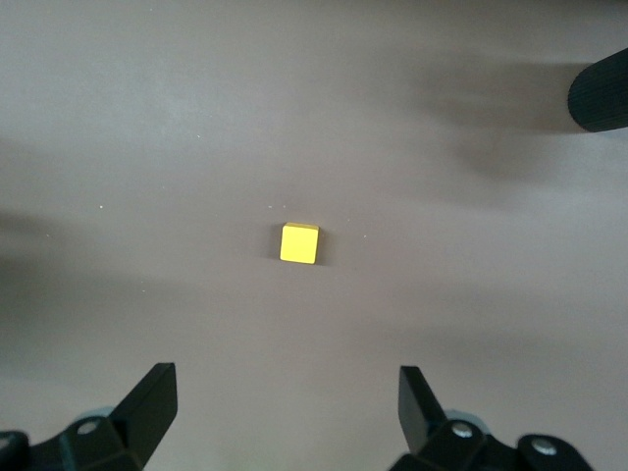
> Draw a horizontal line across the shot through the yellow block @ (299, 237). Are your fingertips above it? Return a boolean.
false
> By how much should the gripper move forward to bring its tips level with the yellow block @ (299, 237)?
0.379 m
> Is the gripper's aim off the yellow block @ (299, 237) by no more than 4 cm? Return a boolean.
true
